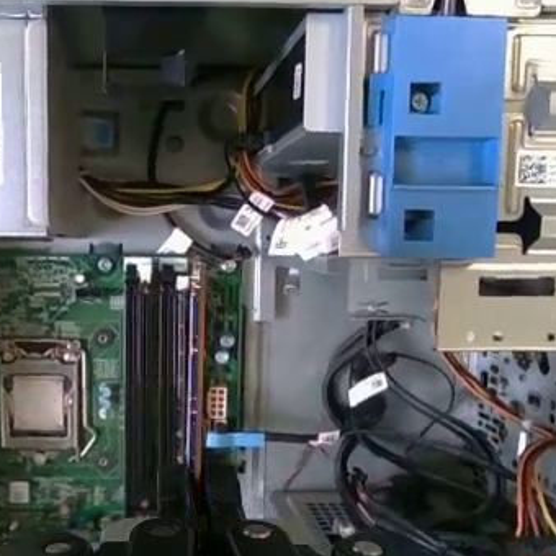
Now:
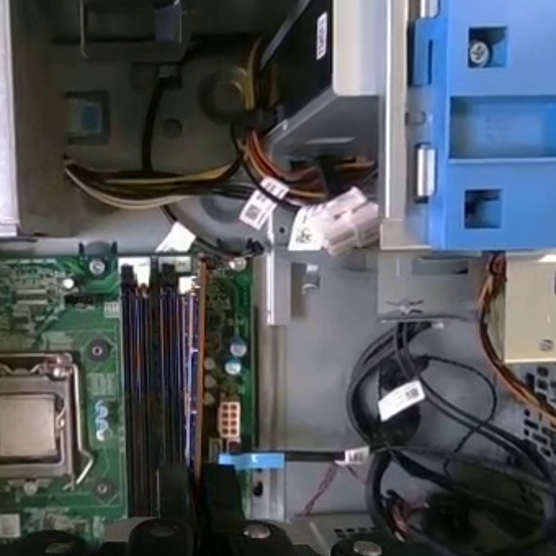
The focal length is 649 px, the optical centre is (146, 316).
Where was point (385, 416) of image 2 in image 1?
[353, 403]
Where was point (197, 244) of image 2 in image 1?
[193, 248]
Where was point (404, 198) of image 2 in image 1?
[358, 215]
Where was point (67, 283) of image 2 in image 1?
[78, 278]
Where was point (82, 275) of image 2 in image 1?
[91, 272]
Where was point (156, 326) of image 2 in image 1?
[155, 319]
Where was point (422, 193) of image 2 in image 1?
[373, 211]
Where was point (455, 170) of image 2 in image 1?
[398, 194]
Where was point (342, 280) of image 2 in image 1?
[318, 282]
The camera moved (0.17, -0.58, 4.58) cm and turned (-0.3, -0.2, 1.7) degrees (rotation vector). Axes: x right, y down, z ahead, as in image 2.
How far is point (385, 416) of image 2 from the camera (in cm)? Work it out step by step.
Match in image 1: (353, 403)
Lens distortion: small
With the camera's turn undone = (353, 403) rotated by (0.3, 0.2, -1.7) degrees = (358, 393)
Shift in x = 358 - 385 = -27 px
Pixels from centre = 358 - 146 = 212 px
Depth = (focal length * move right - pixels from centre * move ahead) / shift = (649 * 0.17 - 212 * 4.58) / (-27) = (110.33 - 970.96) / (-27) = -860.63 / (-27) = 31.9 cm
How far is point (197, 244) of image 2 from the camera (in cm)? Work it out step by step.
Match in image 1: (193, 248)
Lens distortion: small
With the camera's turn undone = (193, 248) rotated by (0.3, 0.2, -1.7) degrees = (193, 243)
Shift in x = 193 - 197 = -4 px, too small to triangulate
Depth: about 33.1 cm
